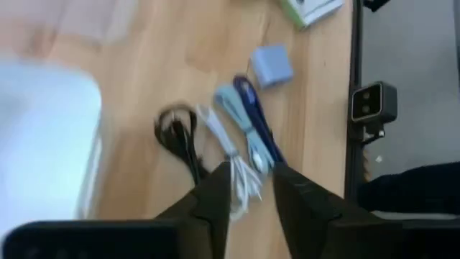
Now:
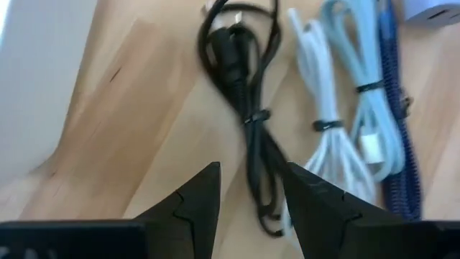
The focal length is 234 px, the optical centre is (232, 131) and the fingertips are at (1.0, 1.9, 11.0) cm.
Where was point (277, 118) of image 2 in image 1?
[206, 160]
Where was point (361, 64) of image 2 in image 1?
[241, 120]
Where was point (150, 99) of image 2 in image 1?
[138, 169]
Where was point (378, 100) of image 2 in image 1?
[254, 136]
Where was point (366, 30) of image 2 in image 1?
[237, 105]
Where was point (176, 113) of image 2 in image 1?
[153, 173]
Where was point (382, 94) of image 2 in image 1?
[255, 133]
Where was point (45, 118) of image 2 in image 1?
[87, 193]
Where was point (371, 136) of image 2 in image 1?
[257, 155]
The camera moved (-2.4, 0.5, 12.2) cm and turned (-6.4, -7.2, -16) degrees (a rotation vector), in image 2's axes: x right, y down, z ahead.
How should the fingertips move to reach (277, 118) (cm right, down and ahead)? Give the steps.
Match in image 1: (206, 160)
Lens distortion: small
Without the rotation = (206, 160) rotated by (6.4, 7.2, 16) degrees = (232, 130)
Shift in x = 232 - 277 = -45 px
Pixels from centre = 232 - 232 = 0 px
Depth = (focal length × move right - pixels from centre × move ahead) / shift = (234 × (-2.4) - 0 × 12.2) / (-45) = (-561.6 - 0) / (-45) = -561.6 / (-45) = 12.5 cm
Right of the camera = (x - centre x) × depth / focal length = (277 - 232) × 12.5 / 234 = 2.4 cm
Down from the camera = (y - centre y) × depth / focal length = (118 - 131) × 12.5 / 234 = -0.7 cm
Offset = (right, down, depth) - fingertips = (2.4, -0.7, 12.5) - (1.0, 1.9, 11.0) = (1.4, -2.6, 1.5) cm
Between the fingers? no
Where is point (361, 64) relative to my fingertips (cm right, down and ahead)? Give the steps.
Match in image 1: (241, 120)
Lens distortion: small
Without the rotation = (241, 120) rotated by (6.4, 7.2, 16) degrees = (277, 101)
Shift in x = 277 - 361 = -84 px
Pixels from centre = 277 - 232 = 45 px
Depth = (focal length × move right - pixels from centre × move ahead) / shift = (234 × (-2.4) - 45 × 12.2) / (-84) = (-561.6 - 549) / (-84) = -1110.6 / (-84) = 13.2 cm
Right of the camera ≈ 7.4 cm
Down from the camera ≈ -3.9 cm
Offset = (right, down, depth) - fingertips = (7.4, -3.9, 13.2) - (1.0, 1.9, 11.0) = (6.4, -5.8, 2.2) cm
Between the fingers? no
